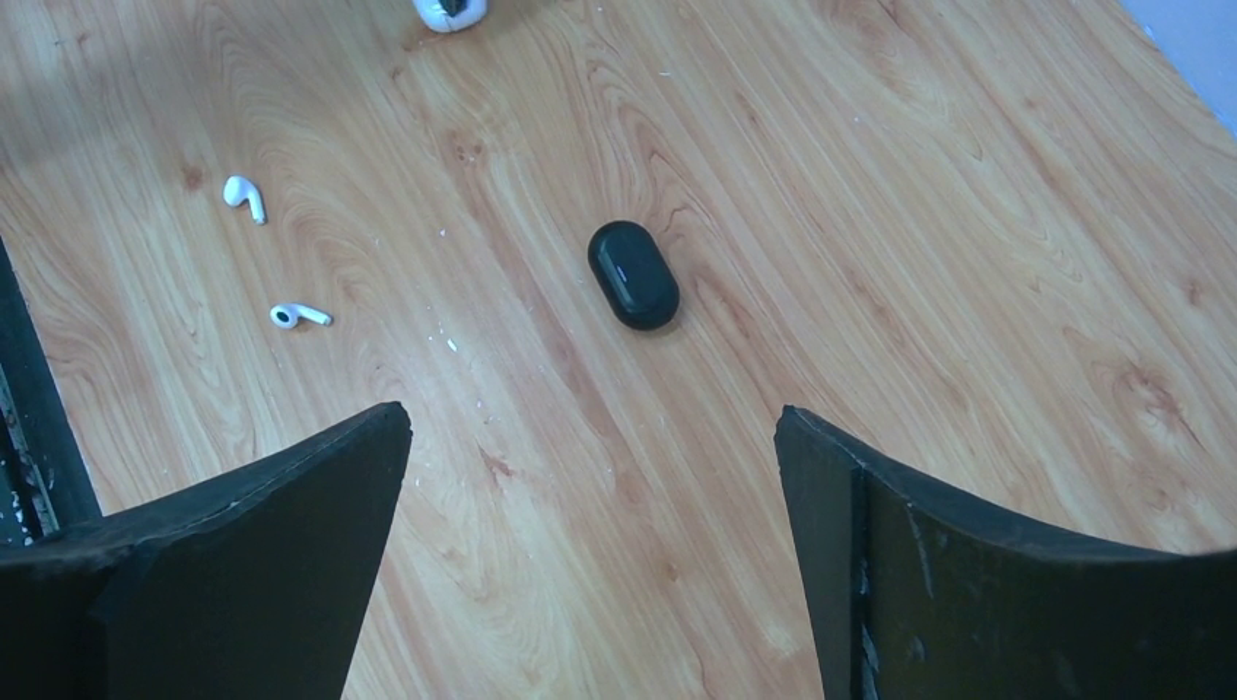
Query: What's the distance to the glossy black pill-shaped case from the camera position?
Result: The distance between the lens and the glossy black pill-shaped case is 35.0cm.
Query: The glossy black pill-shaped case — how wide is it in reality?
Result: The estimated width of the glossy black pill-shaped case is 3.8cm.
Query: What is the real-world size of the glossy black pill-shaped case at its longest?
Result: The maximum extent of the glossy black pill-shaped case is roughly 6.4cm.
